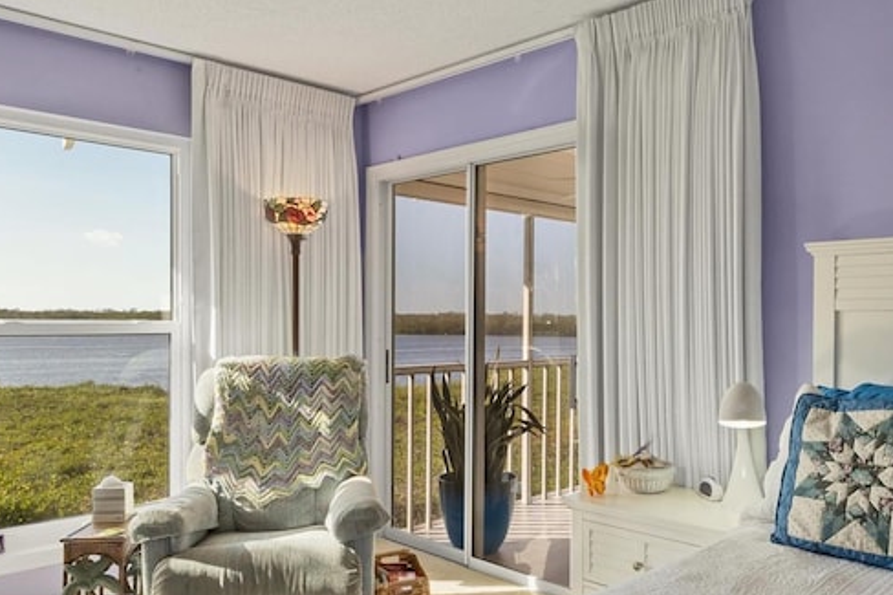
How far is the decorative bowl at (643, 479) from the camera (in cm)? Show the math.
Edge pixels: (619, 478), (674, 478)
True size ≈ 19.9 cm
Size in pixels = 674 − 619 = 55 px
Focal length ≈ 780 px
Distance = focal length × true size ÷ size in pixels = 780 × 19.9 ÷ 55 = 282.2 cm
